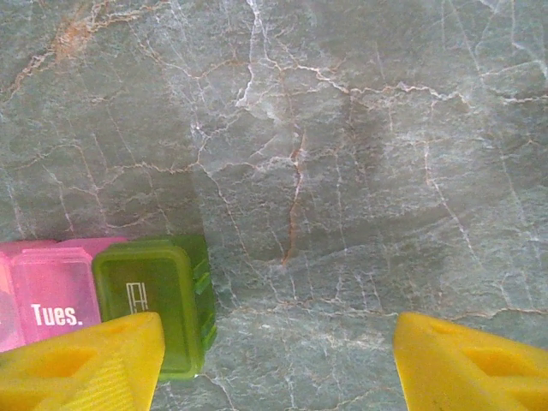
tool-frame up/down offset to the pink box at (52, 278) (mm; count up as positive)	8
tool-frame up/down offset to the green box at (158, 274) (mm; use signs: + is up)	14
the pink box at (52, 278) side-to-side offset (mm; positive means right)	-68
